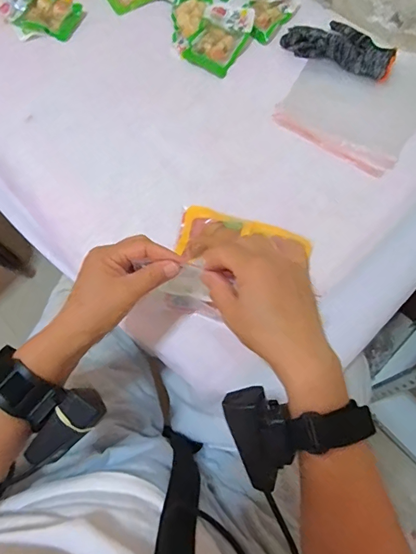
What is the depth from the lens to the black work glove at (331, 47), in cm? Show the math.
Opposite edges: (287, 30), (393, 64)
True size across the view ≈ 17.3 cm
Size in the image = sqrt((393 - 287)^2 + (64 - 30)^2) = 111 px
Focal length ≈ 410 px
Distance = focal length * true size / size in the image = 410 * 17.3 / 111 = 63.9 cm
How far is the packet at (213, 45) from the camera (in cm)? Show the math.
Opposite edges: (249, 8), (212, 74)
True size across the view ≈ 11.7 cm
Size in the image = sqrt((249 - 212)^2 + (74 - 8)^2) = 76 px
Distance = focal length * true size / size in the image = 410 * 11.7 / 76 = 63.1 cm
